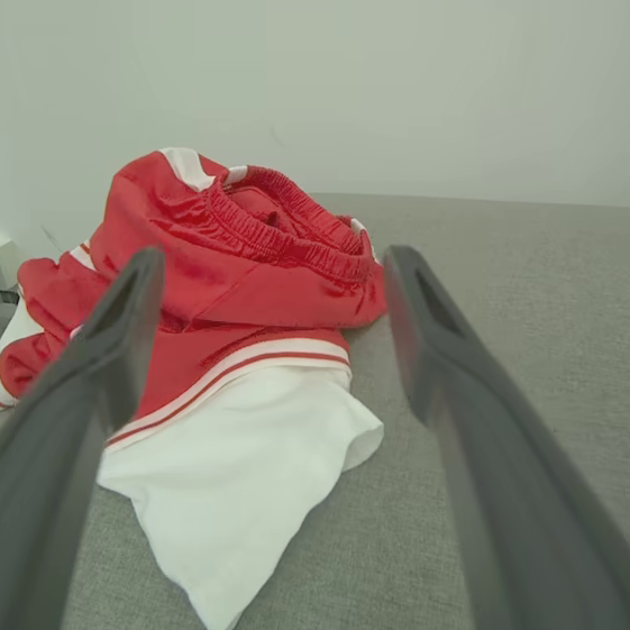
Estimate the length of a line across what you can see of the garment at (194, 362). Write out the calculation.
True size ≈ 21.4 cm
Endpoints: (107, 487), (310, 199)
Size in the image = √((310 - 107)² + (487 - 199)²) = 352 px
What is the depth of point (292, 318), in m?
0.309
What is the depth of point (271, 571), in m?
0.221
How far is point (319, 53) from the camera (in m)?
0.701
